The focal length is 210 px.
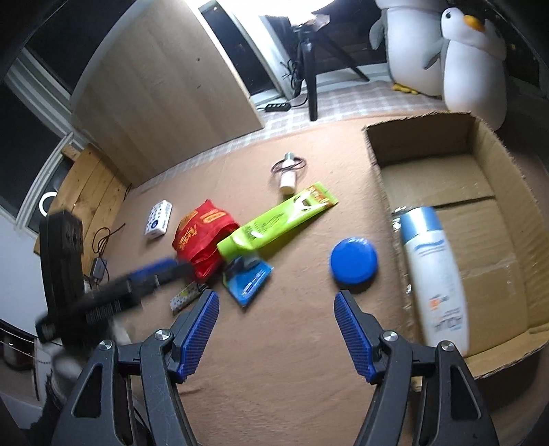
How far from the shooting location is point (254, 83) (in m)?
0.445

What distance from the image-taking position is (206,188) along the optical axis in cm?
40.0

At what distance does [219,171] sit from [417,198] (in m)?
0.354

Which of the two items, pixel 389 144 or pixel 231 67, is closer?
pixel 389 144

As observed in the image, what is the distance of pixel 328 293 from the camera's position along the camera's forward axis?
0.212 m

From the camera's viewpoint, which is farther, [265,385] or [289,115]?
[289,115]

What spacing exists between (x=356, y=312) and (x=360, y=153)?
9.85 inches

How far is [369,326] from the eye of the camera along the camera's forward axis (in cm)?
8.2

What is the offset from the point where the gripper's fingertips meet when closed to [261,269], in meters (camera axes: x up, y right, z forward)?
(-0.001, -0.017, 0.122)

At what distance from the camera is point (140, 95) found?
353mm

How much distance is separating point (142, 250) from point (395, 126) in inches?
20.84

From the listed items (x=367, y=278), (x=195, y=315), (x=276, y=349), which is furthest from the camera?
(x=276, y=349)

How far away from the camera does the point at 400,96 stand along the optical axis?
0.288 meters

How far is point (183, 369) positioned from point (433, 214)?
0.227 metres

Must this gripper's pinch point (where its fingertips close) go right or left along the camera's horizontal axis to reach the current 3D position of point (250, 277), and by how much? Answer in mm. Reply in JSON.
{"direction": "left", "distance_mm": 31}

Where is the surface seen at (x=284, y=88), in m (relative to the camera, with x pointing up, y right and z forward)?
(0.349, 0.022, 0.403)

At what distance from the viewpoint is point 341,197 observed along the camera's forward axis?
254 mm

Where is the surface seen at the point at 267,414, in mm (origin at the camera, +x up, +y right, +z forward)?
(-194, -9, 175)

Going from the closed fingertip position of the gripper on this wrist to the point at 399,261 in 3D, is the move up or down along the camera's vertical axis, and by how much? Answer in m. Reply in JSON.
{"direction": "up", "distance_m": 0.020}

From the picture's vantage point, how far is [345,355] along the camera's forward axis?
176 mm

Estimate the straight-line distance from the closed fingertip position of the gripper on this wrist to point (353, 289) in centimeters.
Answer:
10.7

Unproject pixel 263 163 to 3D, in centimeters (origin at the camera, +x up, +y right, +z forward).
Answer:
(12.9, -2.0, 34.9)

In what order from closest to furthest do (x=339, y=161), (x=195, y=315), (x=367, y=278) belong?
(x=195, y=315), (x=367, y=278), (x=339, y=161)

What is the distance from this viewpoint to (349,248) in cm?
20.8

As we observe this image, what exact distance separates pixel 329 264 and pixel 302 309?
56 mm

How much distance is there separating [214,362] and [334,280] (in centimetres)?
18.2
